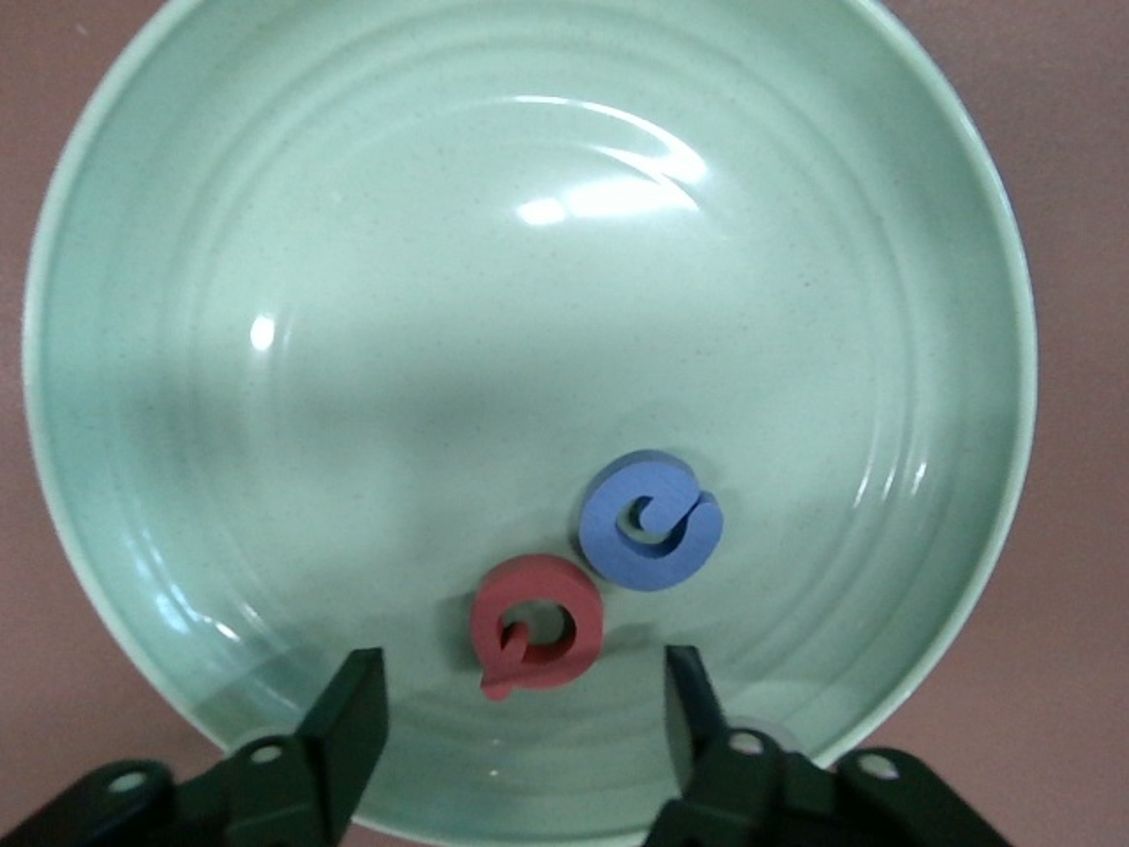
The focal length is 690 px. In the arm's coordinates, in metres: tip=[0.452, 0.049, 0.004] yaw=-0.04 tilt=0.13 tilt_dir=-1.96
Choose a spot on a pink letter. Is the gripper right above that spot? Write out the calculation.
Pink letter: at (538, 627)
Spot straight below the gripper: (523, 674)
Gap right in the image ≈ 0.003 m
Gap up in the image ≈ 0.009 m
Image right, in the arm's axes = (cos(yaw), sin(yaw)) = (cos(-0.04), sin(-0.04)) = (0.999, -0.040)
Image up, in the arm's axes = (-sin(yaw), cos(yaw)) = (0.040, 0.999)
Move = gap right × image right + gap up × image up = 0.003 × (0.999, -0.040) + 0.009 × (0.040, 0.999) = (0.003, 0.009) m
New position = tip + move = (0.452, 0.049) + (0.003, 0.009) = (0.455, 0.058) m
Distance to move = √(0.003² + 0.009²) = 0.009 m
Lined up (within 0.02 m)? 0.009 < 0.02, so yes
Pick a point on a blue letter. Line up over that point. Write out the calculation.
Blue letter: at (650, 519)
Spot straight below the gripper: (523, 674)
Gap right in the image ≈ 0.029 m
Gap up in the image ≈ 0.040 m
Image right, in the arm's axes = (cos(yaw), sin(yaw)) = (cos(-0.04), sin(-0.04)) = (0.999, -0.040)
Image up, in the arm's axes = (-sin(yaw), cos(yaw)) = (0.040, 0.999)
Move = gap right × image right + gap up × image up = 0.029 × (0.999, -0.040) + 0.040 × (0.040, 0.999) = (0.031, 0.039) m
New position = tip + move = (0.452, 0.049) + (0.031, 0.039) = (0.483, 0.088) m
Distance to move = √(0.031² + 0.039²) = 0.050 m
Lined up to begin with (within 0.02 m)? 0.050 ≥ 0.02, so no
